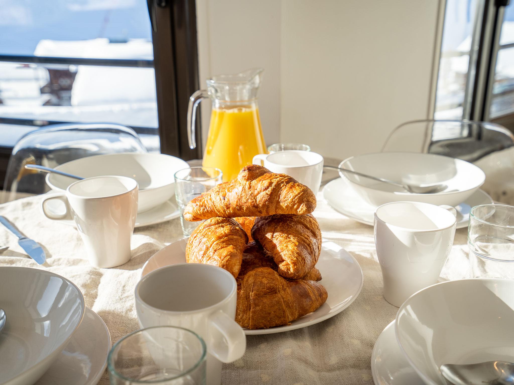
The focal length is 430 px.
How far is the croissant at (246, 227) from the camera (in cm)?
60.4
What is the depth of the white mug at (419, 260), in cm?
49.2
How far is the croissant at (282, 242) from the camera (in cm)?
50.9
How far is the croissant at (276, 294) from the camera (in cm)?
43.7
